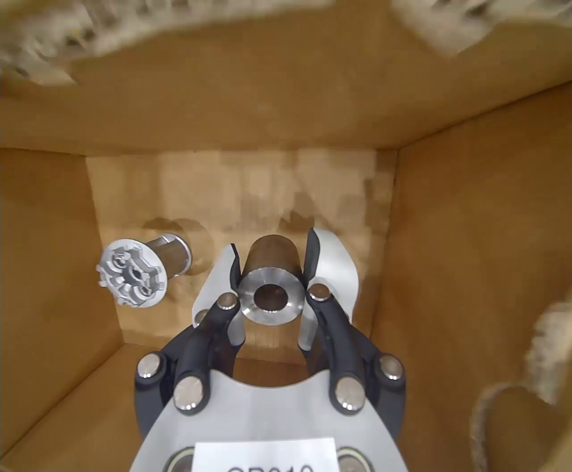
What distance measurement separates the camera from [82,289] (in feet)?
0.66

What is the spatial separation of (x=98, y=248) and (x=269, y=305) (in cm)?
20.9

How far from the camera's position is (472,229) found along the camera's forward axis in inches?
3.87

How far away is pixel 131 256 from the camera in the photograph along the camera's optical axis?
15.7 cm

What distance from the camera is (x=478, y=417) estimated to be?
0.09 m

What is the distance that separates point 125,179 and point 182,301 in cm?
13.4

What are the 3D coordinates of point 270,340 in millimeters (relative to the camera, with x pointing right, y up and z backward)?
(-10, -111, -231)

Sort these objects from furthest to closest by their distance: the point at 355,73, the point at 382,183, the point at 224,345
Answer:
the point at 382,183
the point at 224,345
the point at 355,73

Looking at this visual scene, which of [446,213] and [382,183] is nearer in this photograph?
[446,213]

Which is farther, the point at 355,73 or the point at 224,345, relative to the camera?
the point at 224,345

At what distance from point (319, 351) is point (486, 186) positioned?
0.336 ft

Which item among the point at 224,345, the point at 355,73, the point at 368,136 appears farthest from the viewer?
the point at 368,136

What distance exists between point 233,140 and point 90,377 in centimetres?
26.7

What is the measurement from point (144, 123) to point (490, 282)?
0.18 m

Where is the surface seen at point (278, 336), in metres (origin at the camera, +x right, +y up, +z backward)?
(-0.001, -0.105, -0.228)

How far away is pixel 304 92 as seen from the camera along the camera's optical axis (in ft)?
0.25

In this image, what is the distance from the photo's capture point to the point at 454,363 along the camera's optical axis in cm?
10.5

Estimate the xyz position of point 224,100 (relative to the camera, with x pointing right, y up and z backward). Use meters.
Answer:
(-0.022, 0.054, -0.084)

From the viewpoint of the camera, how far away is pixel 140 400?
6.3cm

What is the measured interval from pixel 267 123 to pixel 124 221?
0.605 ft

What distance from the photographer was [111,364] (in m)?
0.23

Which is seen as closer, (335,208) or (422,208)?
(422,208)

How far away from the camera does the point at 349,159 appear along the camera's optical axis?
175 mm
